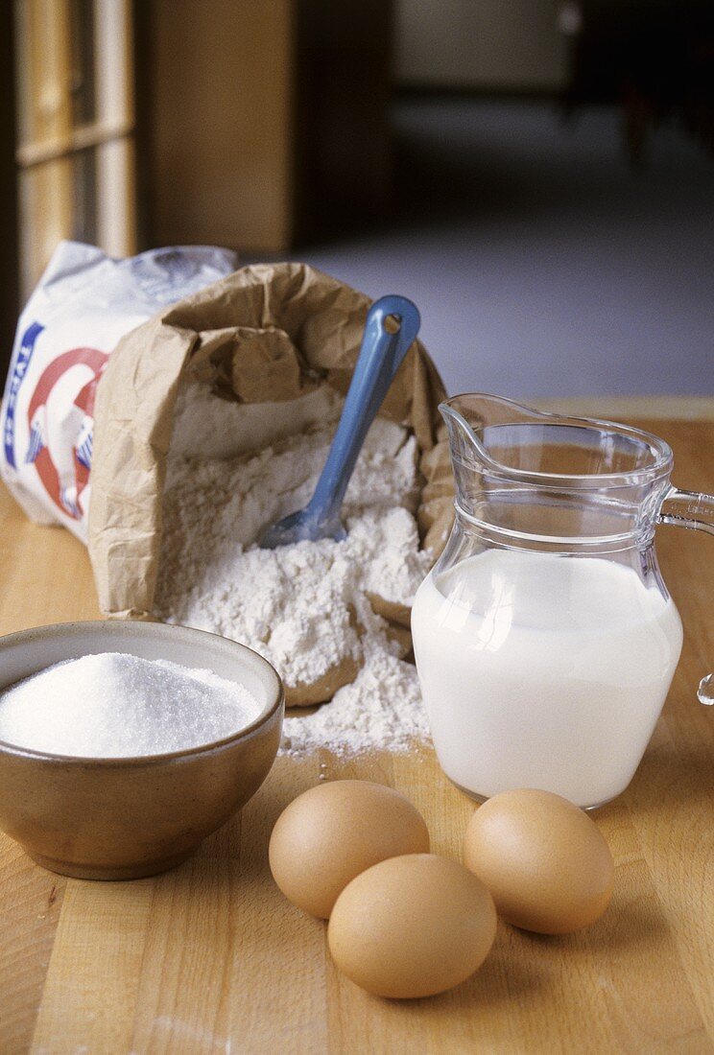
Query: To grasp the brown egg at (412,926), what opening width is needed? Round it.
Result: 4 centimetres
